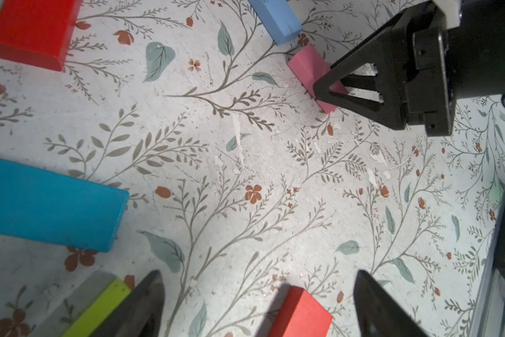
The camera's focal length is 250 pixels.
- How should I move — left/right, up/down — so the gripper aims at the red block @ [295, 328]?
Options: right: 0.023 m / up: 0.077 m | right: 0.023 m / down: 0.077 m | left: 0.023 m / up: 0.077 m | left: 0.023 m / down: 0.077 m
- right: 0.023 m / down: 0.077 m
- if the hand moves 0.01 m straight ahead, does it still fall short of the red block @ [295, 328]
Options: No | Yes
- Yes
